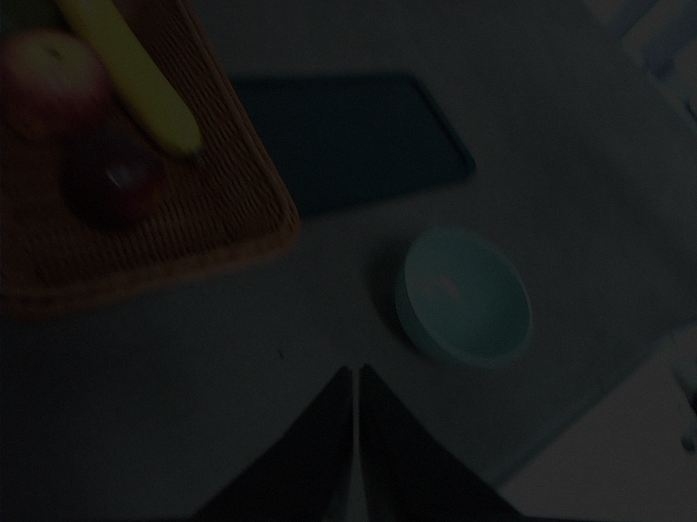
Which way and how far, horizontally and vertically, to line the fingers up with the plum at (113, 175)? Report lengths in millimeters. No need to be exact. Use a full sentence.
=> To center the plum at (113, 175) on the tool axis, the gripper moves 149 millimetres to the left and 14 millimetres up.
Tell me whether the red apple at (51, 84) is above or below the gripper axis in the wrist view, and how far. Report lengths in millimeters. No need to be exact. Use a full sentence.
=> According to the wrist camera, the red apple at (51, 84) sits relative to the claw's center line at 67 millimetres up.
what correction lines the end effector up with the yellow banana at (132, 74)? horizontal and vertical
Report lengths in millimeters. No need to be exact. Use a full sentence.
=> Along its own axes, the gripper should go toward the yellow banana at (132, 74) by 166 millimetres to the left and 72 millimetres up.
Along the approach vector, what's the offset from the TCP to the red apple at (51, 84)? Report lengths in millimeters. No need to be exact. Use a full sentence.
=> The gripper's remaining advance to be level with the red apple at (51, 84) is 223 millimetres.
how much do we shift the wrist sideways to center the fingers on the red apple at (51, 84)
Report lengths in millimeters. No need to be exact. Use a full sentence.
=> The left/right gap between the gripper fingers and the red apple at (51, 84) measures 191 millimetres to the left.
